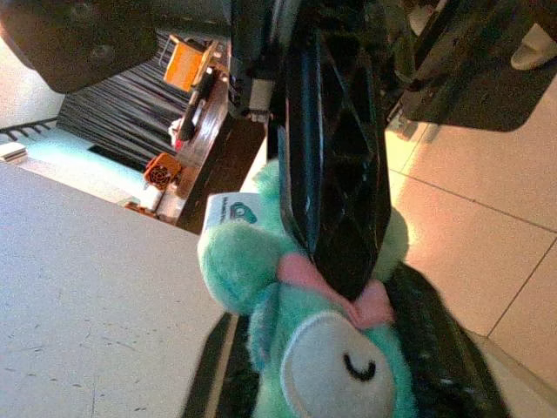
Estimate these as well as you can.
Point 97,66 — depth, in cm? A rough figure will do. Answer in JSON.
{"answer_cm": 12}
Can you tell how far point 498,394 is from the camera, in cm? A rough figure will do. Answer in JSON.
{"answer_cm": 7}
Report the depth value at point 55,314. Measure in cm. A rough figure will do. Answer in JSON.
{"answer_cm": 26}
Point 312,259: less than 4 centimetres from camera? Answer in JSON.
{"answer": false}
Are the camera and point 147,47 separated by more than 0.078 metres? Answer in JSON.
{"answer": true}
